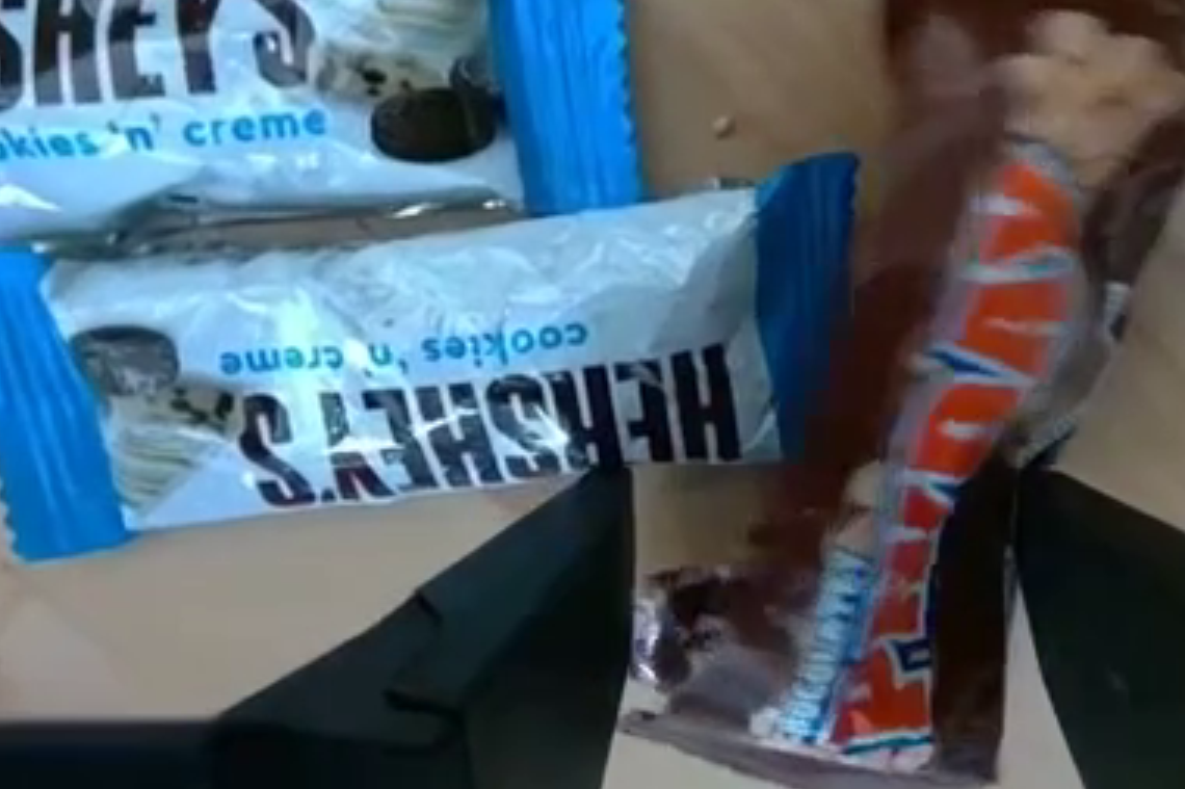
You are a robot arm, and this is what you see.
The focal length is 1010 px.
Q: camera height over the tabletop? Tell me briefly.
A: It's 11.1 centimeters up.
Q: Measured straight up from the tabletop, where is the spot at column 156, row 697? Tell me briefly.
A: Its height is 0.0 centimeters.
